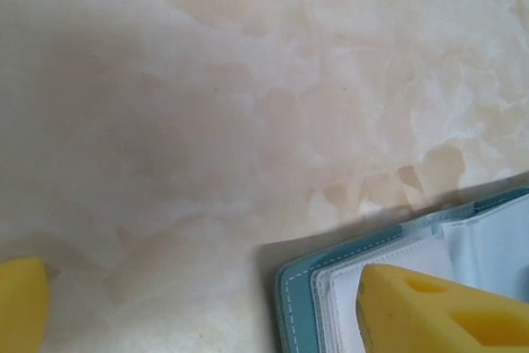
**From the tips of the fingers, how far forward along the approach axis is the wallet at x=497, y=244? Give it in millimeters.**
66

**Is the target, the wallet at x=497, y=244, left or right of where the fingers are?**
right

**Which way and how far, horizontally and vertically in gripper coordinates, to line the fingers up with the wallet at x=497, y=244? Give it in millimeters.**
right by 116, down by 48

